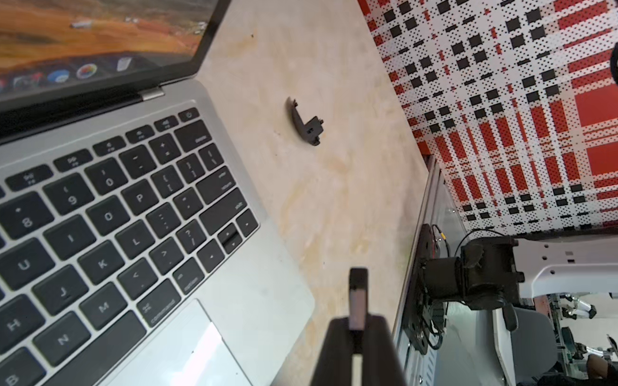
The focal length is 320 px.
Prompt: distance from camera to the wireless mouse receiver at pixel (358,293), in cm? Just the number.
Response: 9.7

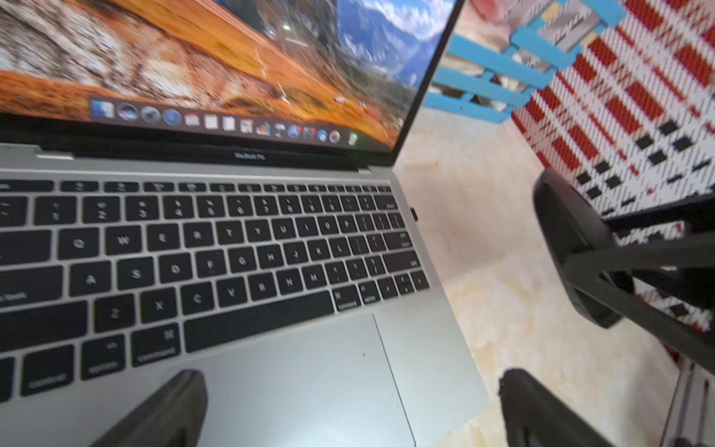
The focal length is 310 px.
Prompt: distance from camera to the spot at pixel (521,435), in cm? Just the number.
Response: 9.1

